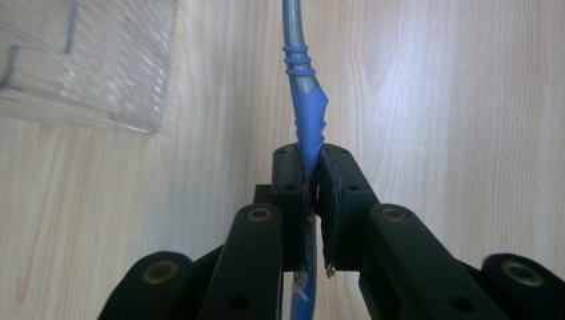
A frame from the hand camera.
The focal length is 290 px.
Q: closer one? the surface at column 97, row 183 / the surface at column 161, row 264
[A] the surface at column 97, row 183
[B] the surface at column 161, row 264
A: [B] the surface at column 161, row 264
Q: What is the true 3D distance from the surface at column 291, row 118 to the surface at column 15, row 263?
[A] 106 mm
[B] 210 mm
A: [B] 210 mm
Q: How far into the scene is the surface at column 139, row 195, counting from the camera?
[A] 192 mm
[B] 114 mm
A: [A] 192 mm
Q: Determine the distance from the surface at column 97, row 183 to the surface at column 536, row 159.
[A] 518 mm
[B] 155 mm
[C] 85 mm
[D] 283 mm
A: [D] 283 mm
